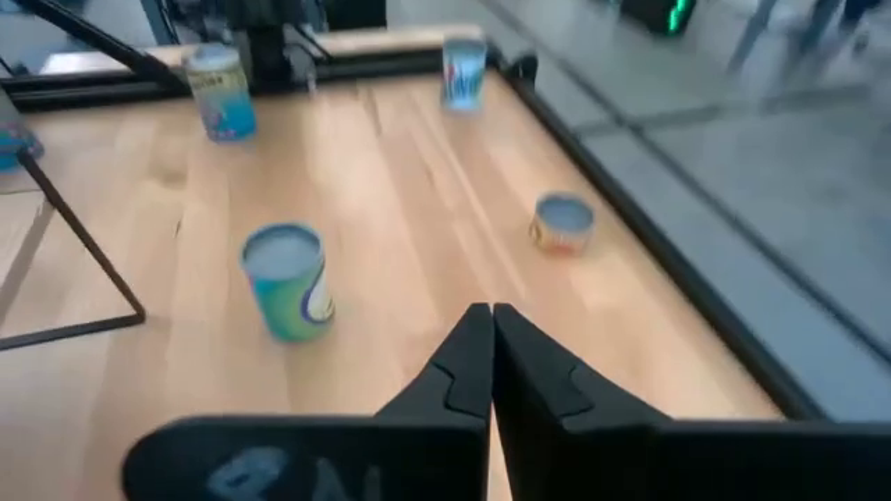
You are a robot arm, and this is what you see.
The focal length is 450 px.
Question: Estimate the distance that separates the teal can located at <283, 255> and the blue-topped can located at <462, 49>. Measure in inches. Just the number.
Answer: 17.1

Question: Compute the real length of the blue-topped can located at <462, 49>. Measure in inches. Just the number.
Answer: 3.8

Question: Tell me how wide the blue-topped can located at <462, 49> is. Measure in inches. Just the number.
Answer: 2.3

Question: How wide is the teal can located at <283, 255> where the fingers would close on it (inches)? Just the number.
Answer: 2.1

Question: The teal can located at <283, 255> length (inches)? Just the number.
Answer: 4.0

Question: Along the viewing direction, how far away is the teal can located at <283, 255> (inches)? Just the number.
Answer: 14.2

